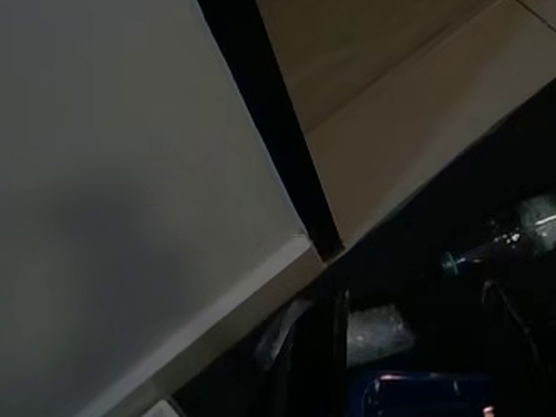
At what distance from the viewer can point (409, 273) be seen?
28.44 inches

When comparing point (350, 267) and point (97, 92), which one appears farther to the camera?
point (350, 267)

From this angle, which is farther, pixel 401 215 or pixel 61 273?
pixel 401 215

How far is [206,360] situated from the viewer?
715mm

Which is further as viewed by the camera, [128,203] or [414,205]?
[414,205]

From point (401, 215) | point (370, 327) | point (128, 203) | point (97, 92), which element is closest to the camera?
point (97, 92)

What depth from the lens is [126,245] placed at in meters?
0.508

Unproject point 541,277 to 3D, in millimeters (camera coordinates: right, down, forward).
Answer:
(274, 72, 686)

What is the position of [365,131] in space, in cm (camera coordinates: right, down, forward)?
(10.5, -9.2, 81.9)

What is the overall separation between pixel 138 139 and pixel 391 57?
50.6 cm

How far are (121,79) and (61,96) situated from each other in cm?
3.3

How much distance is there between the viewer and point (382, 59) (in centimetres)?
86.0

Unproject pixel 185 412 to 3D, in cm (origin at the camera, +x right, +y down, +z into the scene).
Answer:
(-9.4, 20.8, 70.9)

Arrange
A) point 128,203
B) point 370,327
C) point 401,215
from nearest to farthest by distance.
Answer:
1. point 128,203
2. point 370,327
3. point 401,215

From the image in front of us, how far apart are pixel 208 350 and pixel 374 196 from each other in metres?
0.249

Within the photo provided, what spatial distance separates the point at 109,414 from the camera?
2.199 feet

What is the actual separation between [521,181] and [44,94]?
0.542m

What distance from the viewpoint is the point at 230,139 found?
488mm

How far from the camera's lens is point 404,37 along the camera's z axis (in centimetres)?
86.7

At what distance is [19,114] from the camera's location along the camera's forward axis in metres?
0.366

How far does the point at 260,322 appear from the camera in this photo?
729mm

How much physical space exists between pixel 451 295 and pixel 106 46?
465mm

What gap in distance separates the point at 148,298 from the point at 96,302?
5.5cm
